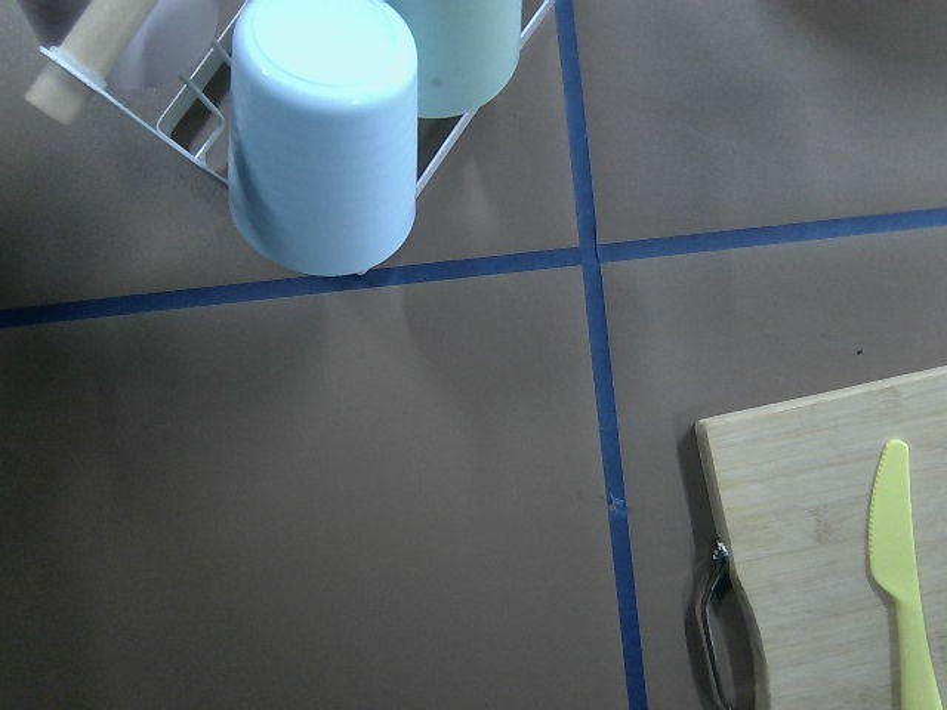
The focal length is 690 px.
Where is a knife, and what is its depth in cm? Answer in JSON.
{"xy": [892, 561], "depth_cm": 35.0}
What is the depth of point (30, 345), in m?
0.368
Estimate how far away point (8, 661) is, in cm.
36.5
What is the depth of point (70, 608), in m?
0.365
